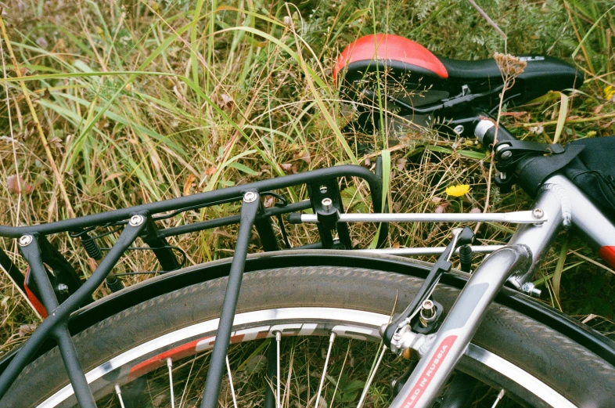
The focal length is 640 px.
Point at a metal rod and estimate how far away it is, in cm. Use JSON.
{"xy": [441, 218], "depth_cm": 57.1}
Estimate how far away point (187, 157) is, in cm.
82.5
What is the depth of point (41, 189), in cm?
83.6
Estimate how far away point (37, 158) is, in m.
0.843
